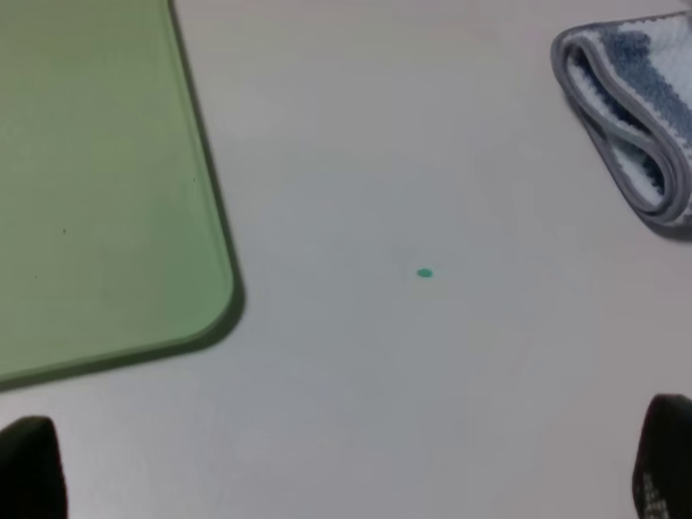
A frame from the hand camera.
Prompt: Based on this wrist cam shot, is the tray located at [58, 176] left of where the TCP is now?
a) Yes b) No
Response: a)

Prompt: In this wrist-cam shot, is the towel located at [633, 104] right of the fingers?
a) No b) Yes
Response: b)

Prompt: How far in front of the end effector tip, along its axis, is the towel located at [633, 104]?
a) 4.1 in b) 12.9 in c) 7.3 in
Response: b)

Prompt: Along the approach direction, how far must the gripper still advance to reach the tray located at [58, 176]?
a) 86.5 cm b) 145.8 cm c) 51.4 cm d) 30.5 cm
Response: d)

